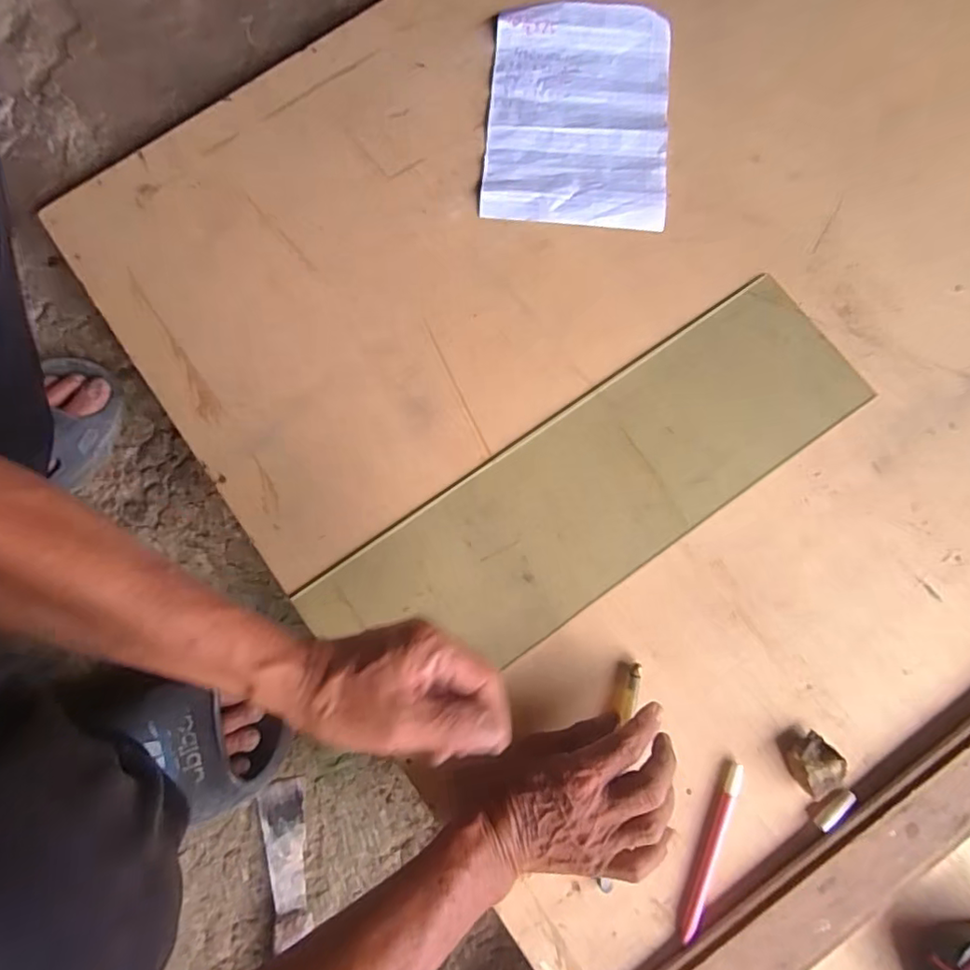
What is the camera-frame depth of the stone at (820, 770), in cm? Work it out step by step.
Edges: (792, 741), (838, 789)
Actual span across the view ≈ 5.1 cm
Span in pixels = √((838 − 792)² + (789 − 741)²) = 66 px
Focal length ≈ 570 px
Depth = focal length × actual span / span in pixels = 570 × 5.1 / 66 = 44.0 cm
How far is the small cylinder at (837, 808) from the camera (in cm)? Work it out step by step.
Edges: (852, 791), (817, 828)
Actual span across the view ≈ 3.9 cm
Span in pixels = √((852 − 817)² + (828 − 791)²) = 51 px
Depth = focal length × actual span / span in pixels = 570 × 3.9 / 51 = 43.6 cm
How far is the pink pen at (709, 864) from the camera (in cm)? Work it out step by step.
Edges: (736, 761), (681, 942)
Actual span across the view ≈ 14.1 cm
Span in pixels = √((736 − 681)² + (942 − 761)²) = 189 px
Depth = focal length × actual span / span in pixels = 570 × 14.1 / 189 = 42.5 cm
